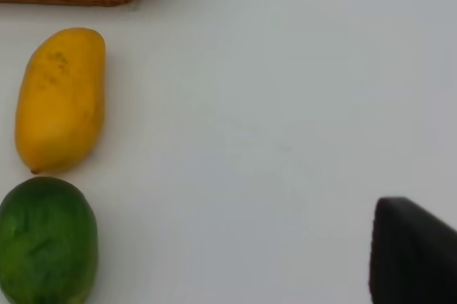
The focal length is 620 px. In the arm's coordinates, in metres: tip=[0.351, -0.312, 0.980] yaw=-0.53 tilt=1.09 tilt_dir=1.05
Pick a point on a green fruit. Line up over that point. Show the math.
Green fruit: at (46, 244)
Going straight down, the gripper lands: below the picture
Gap right in the picture: about -0.061 m
Gap up in the picture: about 0.087 m
Picture right, in the arm's axes = (cos(yaw), sin(yaw)) = (cos(-0.53), sin(-0.53)) = (0.863, -0.506)
Picture up, in the arm's axes = (-sin(yaw), cos(yaw)) = (0.506, 0.863)
Move = gap right * picture right + gap up * picture up = -0.061 * (0.863, -0.506) + 0.087 * (0.506, 0.863) = (-0.009, 0.106) m
New position = tip + move = (0.351, -0.312) + (-0.009, 0.106) = (0.342, -0.206) m
Distance to move = sqrt((-0.009)^2 + 0.106^2) = 0.106 m
Already lined up (within 0.02 m)? 0.106 >= 0.02, so no
